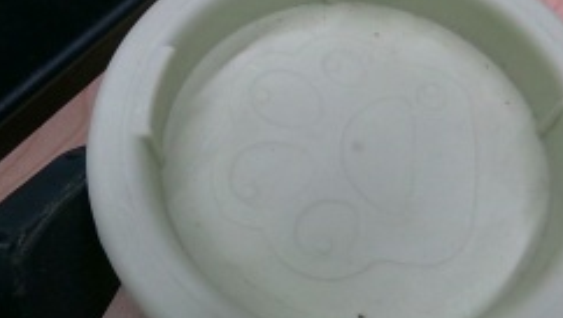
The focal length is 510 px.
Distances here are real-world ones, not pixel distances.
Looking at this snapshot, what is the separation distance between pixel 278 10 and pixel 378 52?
2.0 centimetres

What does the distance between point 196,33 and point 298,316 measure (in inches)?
1.94

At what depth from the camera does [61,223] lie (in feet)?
0.24

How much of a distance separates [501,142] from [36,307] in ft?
0.24

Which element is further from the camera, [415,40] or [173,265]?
[415,40]

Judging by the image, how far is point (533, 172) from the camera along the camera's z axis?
0.08m

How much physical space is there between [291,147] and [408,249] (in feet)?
0.08

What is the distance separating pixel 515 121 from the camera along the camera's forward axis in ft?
0.28

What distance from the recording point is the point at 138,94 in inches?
3.11

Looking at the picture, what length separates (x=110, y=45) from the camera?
166 mm

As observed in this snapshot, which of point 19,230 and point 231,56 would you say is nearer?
point 19,230

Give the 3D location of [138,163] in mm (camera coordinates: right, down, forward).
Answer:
(-21, 1, 75)

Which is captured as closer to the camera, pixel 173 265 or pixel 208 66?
pixel 173 265

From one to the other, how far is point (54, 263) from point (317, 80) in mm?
50

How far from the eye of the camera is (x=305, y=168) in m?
0.08

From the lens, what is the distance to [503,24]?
85 mm

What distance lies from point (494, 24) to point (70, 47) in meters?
0.13

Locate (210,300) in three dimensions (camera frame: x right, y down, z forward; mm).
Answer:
(-9, 18, 65)

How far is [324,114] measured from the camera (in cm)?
8.5

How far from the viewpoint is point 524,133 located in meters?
0.08

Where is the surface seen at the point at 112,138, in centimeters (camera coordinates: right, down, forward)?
(-2.5, -0.3, 7.6)
